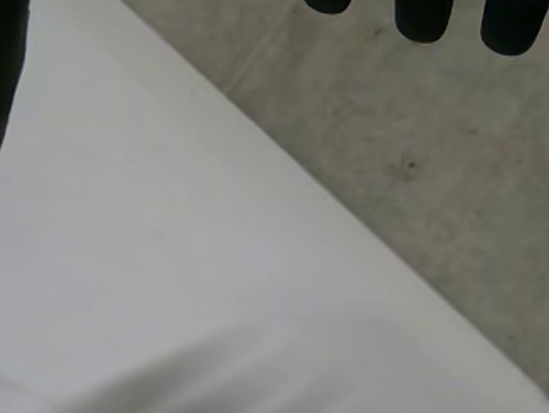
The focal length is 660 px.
Query: The surface at column 529, row 178 is less than 410 millimetres from camera, true? (yes/no)
Result: No
Query: So is the surface at column 217, row 109 further from the camera than 1000 millimetres, would you say? (yes/no)
Result: No
Query: Give me the depth of the surface at column 321, row 217. In mm, please. No need to be exact. Just the number.
Result: 608
Query: Next: depth of the surface at column 200, row 62 minus depth of the surface at column 418, row 318. In mm, please. No need to be exact. Just the number.
Result: 210
Query: From the camera, how far is the surface at column 197, row 249, in mm? No need to be exact. Just the number.
Result: 388
